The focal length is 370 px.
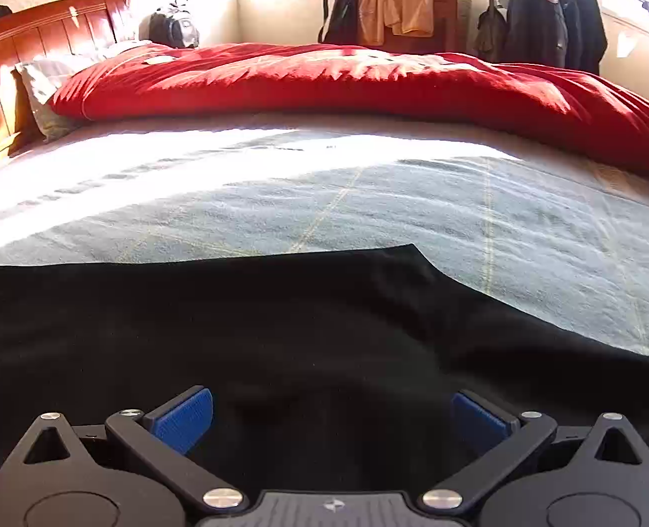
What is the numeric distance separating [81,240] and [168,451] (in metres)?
0.394

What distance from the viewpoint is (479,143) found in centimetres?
54.4

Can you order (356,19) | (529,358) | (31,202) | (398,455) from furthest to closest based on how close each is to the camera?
1. (356,19)
2. (31,202)
3. (529,358)
4. (398,455)

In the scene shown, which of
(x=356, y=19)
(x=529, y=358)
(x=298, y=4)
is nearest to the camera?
(x=529, y=358)

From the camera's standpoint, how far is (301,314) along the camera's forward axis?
0.814ft

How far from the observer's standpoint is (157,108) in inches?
30.87

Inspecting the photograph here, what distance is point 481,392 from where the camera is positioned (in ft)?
0.618

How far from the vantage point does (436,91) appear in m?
0.597

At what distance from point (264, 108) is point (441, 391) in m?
0.677

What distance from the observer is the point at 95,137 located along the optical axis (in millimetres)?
775

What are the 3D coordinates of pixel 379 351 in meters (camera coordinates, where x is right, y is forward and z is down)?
(0.033, 0.218, 0.053)

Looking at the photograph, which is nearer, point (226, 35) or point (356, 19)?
point (356, 19)

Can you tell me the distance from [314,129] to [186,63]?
565mm

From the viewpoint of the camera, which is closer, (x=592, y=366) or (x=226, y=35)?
(x=592, y=366)

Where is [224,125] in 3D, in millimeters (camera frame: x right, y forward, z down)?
(-198, 686, -278)

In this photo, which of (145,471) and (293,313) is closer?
(145,471)

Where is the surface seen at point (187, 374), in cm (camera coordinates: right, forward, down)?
(-8.5, 21.0, 6.6)

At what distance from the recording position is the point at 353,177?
435 mm

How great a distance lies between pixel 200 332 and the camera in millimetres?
239

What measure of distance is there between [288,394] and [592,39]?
2.034 metres

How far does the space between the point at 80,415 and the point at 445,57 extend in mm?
1055

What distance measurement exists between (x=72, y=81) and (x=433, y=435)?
4.683ft

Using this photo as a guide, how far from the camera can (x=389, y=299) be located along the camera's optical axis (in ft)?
0.826
